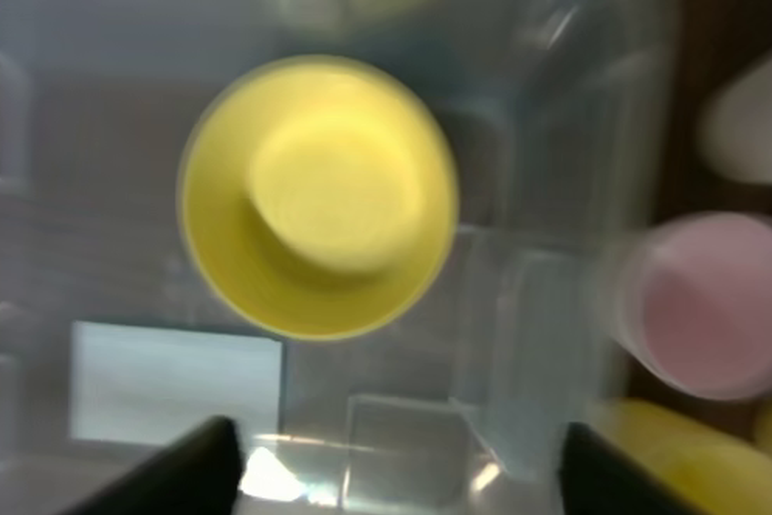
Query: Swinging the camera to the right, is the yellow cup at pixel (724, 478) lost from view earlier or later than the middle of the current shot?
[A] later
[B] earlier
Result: A
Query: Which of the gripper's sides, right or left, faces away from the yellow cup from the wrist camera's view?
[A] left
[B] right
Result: A
